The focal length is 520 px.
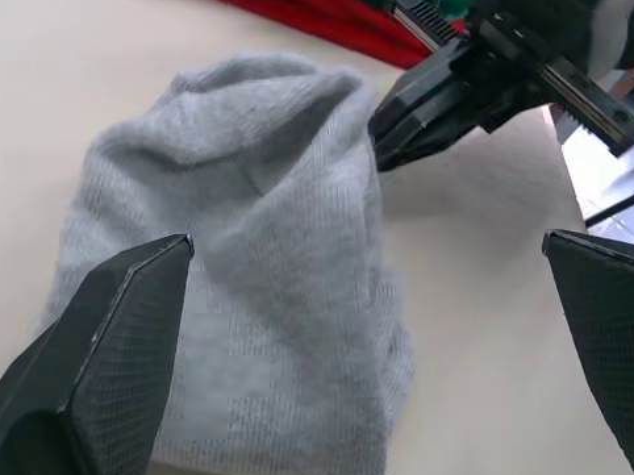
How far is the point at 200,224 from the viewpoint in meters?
0.134

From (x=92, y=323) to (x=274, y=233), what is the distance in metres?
0.055

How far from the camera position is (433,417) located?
0.473ft

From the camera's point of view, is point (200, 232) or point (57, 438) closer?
point (57, 438)

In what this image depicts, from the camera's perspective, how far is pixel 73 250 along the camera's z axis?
126 mm

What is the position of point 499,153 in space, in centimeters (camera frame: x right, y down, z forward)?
(9.0, -4.2, 25.5)

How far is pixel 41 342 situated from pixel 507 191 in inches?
8.30

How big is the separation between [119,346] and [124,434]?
0.037 feet

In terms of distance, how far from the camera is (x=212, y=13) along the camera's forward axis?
27.2cm

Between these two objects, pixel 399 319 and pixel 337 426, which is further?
pixel 399 319

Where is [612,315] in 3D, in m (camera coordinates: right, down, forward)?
(0.045, 0.012, 0.080)

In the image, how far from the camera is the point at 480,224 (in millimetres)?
212

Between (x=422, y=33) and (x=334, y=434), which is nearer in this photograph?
(x=334, y=434)

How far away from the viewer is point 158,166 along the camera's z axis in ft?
0.461

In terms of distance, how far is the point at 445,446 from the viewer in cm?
13.9

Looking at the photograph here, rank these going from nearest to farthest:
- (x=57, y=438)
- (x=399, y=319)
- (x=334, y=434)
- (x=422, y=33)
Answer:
(x=57, y=438)
(x=334, y=434)
(x=399, y=319)
(x=422, y=33)

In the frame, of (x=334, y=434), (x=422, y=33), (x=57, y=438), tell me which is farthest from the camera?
(x=422, y=33)

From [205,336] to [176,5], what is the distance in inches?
8.34

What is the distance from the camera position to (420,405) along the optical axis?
0.145 m

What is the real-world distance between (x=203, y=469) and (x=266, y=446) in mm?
13

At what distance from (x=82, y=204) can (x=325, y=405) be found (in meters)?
0.082

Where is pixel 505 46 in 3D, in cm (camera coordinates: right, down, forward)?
(7.2, -7.3, 19.3)

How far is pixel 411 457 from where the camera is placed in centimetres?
13.2
